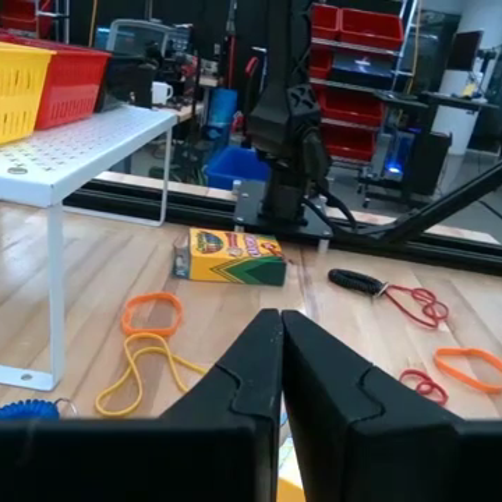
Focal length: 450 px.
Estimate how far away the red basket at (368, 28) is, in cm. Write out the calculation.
True size ≈ 48.9 cm
Opposite edges: (341, 25), (402, 34)
Size in pixels = √((402 - 341)² + (34 - 25)²) = 62 px
Depth = focal length · true size / size in pixels = 450 · 48.9 / 62 = 354.9 cm
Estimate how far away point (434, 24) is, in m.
3.77
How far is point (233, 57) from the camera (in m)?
3.45
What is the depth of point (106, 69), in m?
0.41
